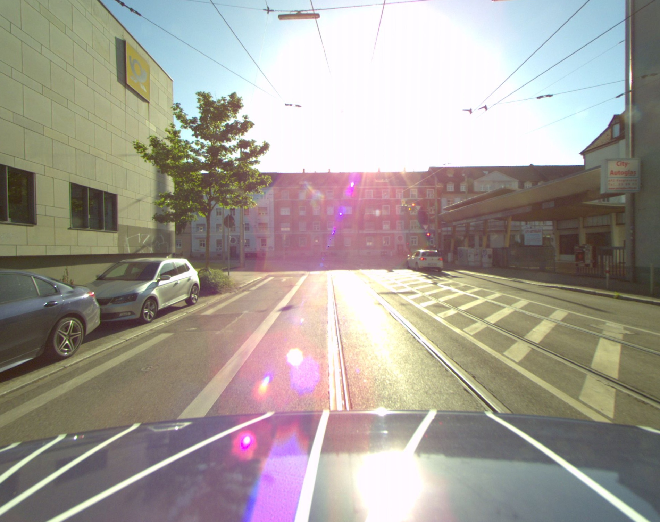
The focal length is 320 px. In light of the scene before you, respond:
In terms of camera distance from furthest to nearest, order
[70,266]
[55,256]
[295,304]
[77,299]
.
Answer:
[70,266] > [55,256] > [295,304] > [77,299]

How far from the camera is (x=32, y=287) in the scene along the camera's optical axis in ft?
15.1

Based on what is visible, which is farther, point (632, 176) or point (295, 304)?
point (632, 176)

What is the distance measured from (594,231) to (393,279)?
24045mm

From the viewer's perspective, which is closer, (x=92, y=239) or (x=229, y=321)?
(x=229, y=321)

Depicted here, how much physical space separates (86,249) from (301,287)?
27.6ft

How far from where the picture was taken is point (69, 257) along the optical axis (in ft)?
36.5

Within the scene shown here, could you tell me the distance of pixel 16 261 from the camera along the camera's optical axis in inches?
370

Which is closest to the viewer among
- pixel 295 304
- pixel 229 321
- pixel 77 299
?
pixel 77 299

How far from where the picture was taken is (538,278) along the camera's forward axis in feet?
53.5

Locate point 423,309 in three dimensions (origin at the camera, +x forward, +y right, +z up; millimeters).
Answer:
(8501, 2466, -1283)

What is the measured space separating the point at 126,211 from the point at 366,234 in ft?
185

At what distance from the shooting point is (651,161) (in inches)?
467

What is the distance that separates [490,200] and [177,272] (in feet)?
69.9

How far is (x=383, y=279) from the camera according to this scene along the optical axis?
1628 centimetres

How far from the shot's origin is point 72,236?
11.2 metres

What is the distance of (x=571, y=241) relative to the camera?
31.7m

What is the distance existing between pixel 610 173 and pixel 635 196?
5.05ft

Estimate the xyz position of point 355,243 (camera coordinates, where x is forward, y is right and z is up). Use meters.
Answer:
(68.44, 5.42, 3.91)

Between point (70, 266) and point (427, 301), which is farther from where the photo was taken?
point (70, 266)

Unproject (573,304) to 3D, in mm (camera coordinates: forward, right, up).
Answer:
(9431, 7164, -1260)

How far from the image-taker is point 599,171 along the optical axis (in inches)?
533

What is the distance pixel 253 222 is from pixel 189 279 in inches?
2373
